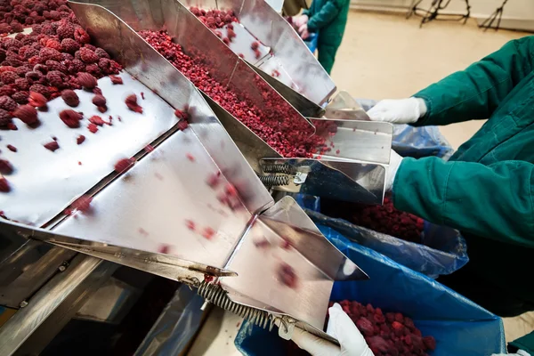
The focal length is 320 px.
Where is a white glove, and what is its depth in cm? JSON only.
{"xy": [399, 110], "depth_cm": 93.5}
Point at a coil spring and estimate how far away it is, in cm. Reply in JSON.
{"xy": [237, 308], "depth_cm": 53.4}
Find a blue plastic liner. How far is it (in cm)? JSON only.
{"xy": [402, 252], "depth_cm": 77.7}
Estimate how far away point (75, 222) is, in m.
0.460
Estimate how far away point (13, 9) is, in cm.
71.4
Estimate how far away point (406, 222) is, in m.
0.894
